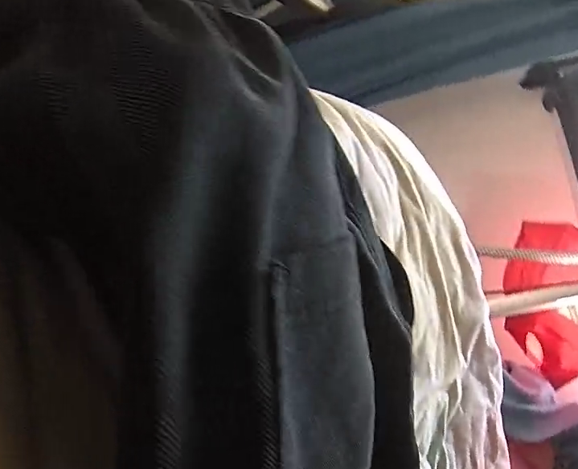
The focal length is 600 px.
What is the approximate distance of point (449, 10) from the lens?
5.573 feet

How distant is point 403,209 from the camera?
0.563 metres

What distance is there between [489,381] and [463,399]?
8.5 cm

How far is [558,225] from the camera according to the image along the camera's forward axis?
1.497 metres

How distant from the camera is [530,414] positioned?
146.7 centimetres

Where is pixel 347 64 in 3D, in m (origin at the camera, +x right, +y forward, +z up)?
(0.198, 1.859, 0.544)

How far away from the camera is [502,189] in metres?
1.811

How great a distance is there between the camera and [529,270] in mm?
1441

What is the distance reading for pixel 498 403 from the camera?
2.358 feet

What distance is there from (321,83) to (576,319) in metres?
1.036

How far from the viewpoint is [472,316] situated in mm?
648

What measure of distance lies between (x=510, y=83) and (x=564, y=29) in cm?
26.5

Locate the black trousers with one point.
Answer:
(168, 274)

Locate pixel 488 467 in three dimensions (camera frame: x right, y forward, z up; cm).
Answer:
(26.1, 68.9, -27.5)

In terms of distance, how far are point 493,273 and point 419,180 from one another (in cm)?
98.3
